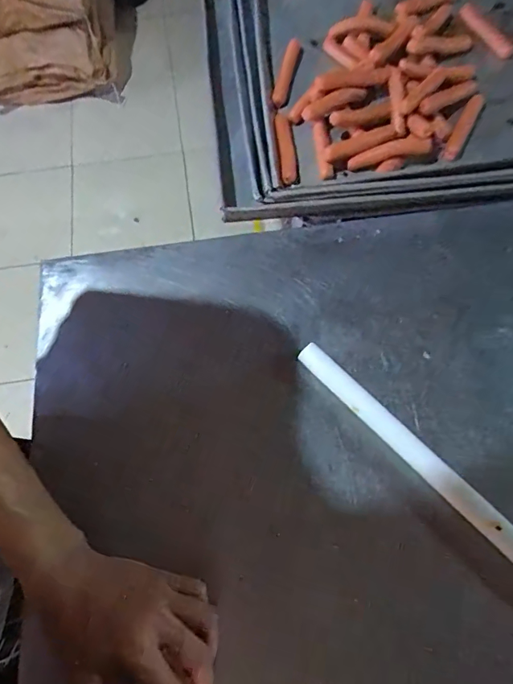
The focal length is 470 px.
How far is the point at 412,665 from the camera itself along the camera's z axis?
14.89 inches

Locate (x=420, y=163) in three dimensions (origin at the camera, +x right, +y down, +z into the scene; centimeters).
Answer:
(18.4, -20.0, 52.4)

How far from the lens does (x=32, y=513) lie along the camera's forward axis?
0.33 m

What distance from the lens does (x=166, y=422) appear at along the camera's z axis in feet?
1.42

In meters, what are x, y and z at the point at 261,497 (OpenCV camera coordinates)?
(0.005, 0.143, 0.427)

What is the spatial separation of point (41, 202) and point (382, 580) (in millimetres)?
1669

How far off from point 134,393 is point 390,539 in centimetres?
26.7

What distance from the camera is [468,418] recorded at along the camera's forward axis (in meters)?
0.43

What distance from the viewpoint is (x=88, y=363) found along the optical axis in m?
0.46

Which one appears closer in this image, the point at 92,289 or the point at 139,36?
the point at 92,289

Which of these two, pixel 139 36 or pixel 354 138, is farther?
pixel 139 36

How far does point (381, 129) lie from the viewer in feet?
1.73

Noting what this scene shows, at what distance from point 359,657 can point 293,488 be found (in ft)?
0.47

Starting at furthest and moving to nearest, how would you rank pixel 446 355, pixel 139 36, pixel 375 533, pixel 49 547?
pixel 139 36 → pixel 446 355 → pixel 375 533 → pixel 49 547

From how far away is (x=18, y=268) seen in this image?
5.066 feet

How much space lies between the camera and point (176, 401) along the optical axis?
17.46 inches

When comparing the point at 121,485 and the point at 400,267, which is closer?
the point at 121,485

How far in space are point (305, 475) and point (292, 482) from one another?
1.4 centimetres

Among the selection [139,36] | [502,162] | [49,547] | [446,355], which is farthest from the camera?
[139,36]

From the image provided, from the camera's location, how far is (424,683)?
14.62 inches

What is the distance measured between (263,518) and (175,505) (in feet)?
0.27

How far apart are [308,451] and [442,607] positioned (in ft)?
0.54

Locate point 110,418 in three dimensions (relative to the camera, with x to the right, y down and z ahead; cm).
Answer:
(-13.5, 7.0, 43.2)
